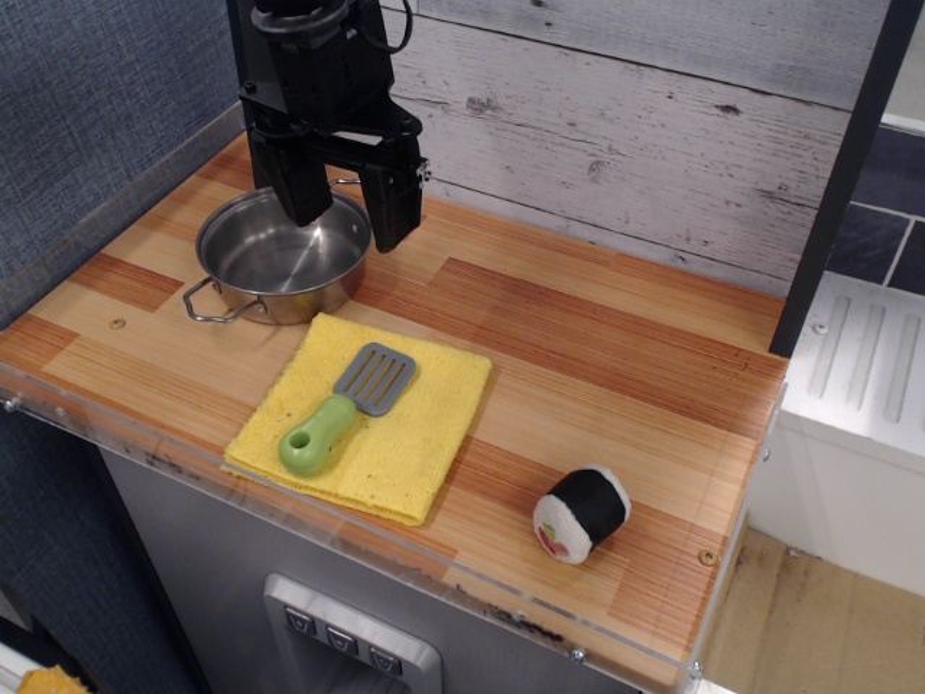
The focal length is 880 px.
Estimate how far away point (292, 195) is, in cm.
42.8
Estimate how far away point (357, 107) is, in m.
0.385
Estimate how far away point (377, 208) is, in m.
0.392
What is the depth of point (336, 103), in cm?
37.4
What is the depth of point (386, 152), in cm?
37.7
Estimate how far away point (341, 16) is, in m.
0.352
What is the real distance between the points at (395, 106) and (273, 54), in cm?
5.5
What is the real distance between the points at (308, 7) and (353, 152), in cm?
6.7
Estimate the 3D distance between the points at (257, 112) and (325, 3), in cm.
8.3
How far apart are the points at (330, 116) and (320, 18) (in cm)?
4.2
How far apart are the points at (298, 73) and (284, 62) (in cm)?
0.8
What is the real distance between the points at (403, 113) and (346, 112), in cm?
2.6
